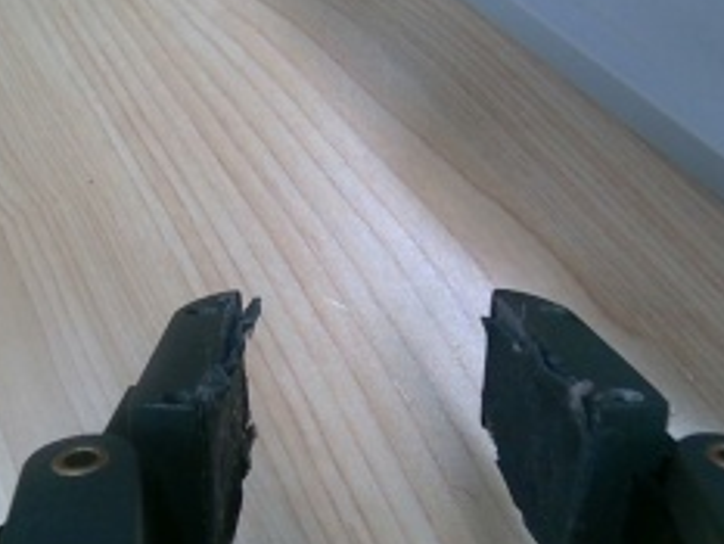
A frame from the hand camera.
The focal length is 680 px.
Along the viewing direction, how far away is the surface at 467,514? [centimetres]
Approximately 13.7 cm.
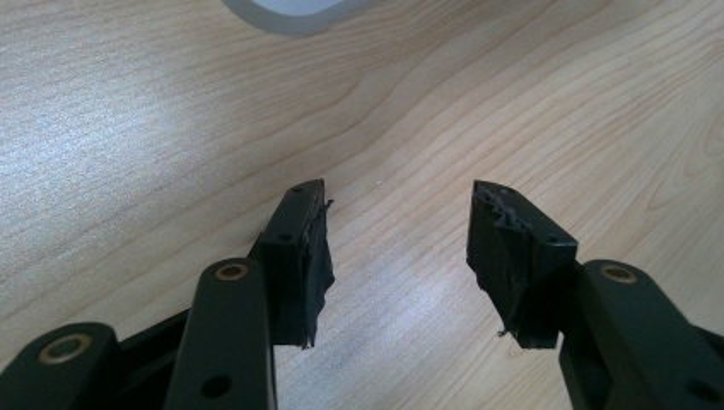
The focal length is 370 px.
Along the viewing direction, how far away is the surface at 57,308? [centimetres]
Approximately 9.3 cm.
